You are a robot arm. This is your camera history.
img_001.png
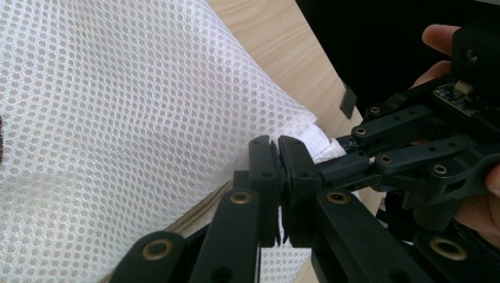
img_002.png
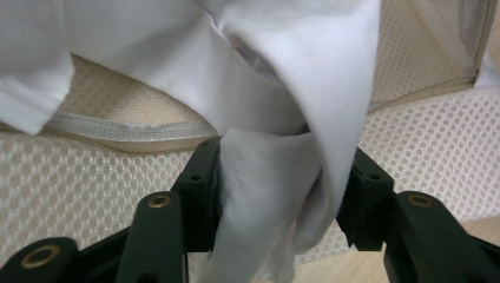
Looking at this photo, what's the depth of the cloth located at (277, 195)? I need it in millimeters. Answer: 72 millimeters.
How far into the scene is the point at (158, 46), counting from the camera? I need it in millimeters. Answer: 99 millimeters.
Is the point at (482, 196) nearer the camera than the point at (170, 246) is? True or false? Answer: False.
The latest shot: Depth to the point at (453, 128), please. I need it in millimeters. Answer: 126 millimeters.
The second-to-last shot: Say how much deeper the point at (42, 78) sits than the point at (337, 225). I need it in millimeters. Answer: 70 millimeters.
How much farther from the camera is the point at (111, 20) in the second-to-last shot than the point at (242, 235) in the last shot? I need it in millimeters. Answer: 73 millimeters.
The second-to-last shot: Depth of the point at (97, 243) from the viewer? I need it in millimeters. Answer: 130 millimeters.
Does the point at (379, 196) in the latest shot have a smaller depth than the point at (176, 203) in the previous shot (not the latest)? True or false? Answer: True.
